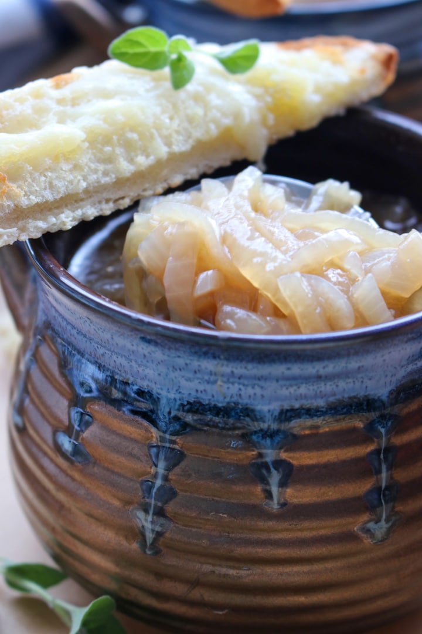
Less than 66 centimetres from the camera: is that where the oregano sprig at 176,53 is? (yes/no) Yes
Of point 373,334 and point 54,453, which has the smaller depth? point 373,334
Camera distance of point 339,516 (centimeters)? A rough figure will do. 26
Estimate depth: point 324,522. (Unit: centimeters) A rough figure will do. 26
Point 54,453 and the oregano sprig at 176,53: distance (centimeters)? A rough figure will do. 11
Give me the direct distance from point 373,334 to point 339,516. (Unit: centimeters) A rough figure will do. 4
